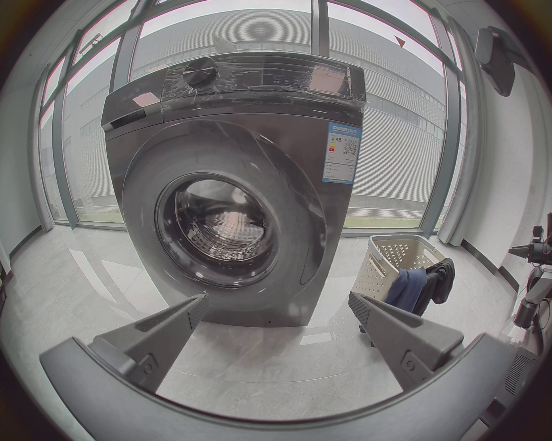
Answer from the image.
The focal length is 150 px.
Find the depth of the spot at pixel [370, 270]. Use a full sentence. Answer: Looking through the camera, the spot at pixel [370, 270] is about 532 millimetres away.
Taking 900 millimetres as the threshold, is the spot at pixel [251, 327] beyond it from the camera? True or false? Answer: False.
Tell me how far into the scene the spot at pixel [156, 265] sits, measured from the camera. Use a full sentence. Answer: The spot at pixel [156, 265] lies at roughly 344 millimetres from the camera.
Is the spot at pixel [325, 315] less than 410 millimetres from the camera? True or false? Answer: False.
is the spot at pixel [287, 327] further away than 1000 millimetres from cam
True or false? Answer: False.
